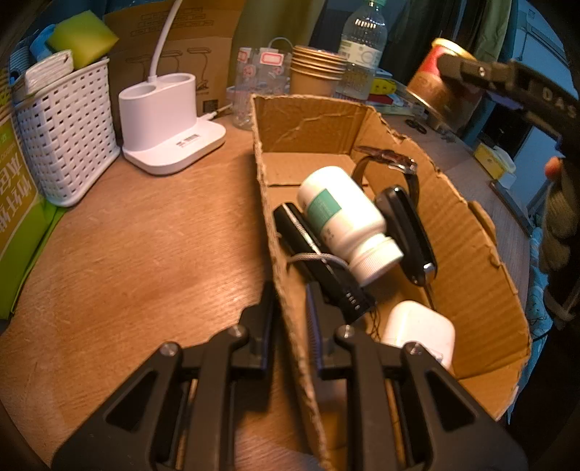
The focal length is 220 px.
**Question:** Which is farther away in this picture, the open cardboard box at pixel (311, 123) or the point at (467, 151)?
**Answer:** My answer is the point at (467, 151).

**Question:** I'd like the distance from the camera to the white earbud case at pixel (420, 330).
**Answer:** About 10.0 cm.

**Question:** For this image, is the camera closer to the point at (171, 275) or not, when compared with the point at (344, 351)? Write 1 for yes and 0 for no.
**Answer:** 0

**Question:** how far away is the white earbud case at pixel (420, 330) from the wristwatch at pixel (392, 159)
**Answer:** Around 10.7 cm.

**Question:** What distance is there between the black flashlight at pixel (320, 264) and the point at (212, 269)?
**Answer:** About 6.7 cm apart.

**Question:** From this vantage point, how far off is the car key at pixel (407, 232)?
**Answer:** About 11.5 cm.

**Question:** Give me the depth of the black flashlight at pixel (320, 264).
**Answer:** That's 12.4 cm.

